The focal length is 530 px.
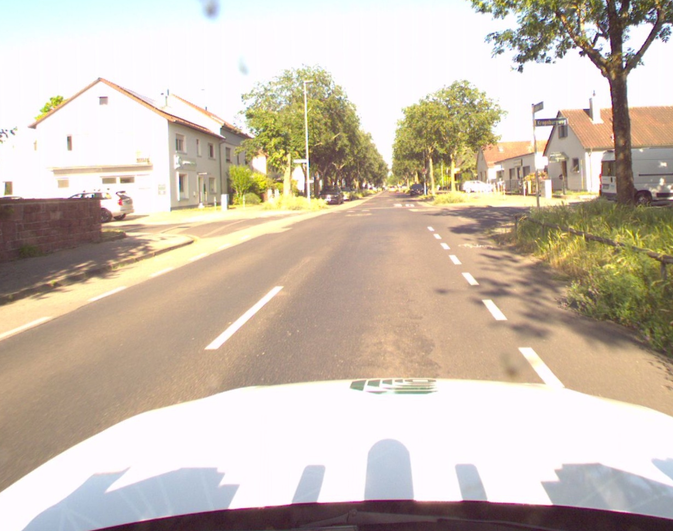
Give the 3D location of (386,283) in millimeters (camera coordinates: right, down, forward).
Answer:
(774, 249, 7973)

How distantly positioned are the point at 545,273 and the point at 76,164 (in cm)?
3394

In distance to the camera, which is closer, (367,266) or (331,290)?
(331,290)

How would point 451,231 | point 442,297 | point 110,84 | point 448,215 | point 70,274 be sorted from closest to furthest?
point 442,297, point 70,274, point 451,231, point 448,215, point 110,84

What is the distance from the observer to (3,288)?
9.58 meters

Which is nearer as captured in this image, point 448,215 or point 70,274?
point 70,274

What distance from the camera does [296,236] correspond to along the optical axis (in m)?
15.3

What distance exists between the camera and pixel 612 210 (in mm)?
9850

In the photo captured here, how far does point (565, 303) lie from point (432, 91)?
30.3 metres

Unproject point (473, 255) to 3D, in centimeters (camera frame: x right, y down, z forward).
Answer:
(277, -21, 1052)

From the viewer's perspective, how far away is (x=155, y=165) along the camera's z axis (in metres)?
35.7

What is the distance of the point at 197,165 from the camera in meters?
41.7

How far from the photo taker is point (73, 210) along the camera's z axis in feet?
48.9

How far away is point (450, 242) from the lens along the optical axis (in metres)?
12.4

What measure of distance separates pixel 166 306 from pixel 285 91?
40934 millimetres

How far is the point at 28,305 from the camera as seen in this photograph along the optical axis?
8455mm

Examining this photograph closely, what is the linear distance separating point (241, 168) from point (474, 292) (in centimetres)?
4339

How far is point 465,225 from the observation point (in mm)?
16635

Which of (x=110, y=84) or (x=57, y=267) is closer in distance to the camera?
(x=57, y=267)

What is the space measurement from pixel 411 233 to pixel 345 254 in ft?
13.1

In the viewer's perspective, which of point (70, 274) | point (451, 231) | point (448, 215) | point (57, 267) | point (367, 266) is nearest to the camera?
point (367, 266)

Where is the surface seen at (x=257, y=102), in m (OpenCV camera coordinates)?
(-6.68, -13.86, 44.77)

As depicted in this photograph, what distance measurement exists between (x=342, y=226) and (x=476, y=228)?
14.3 ft
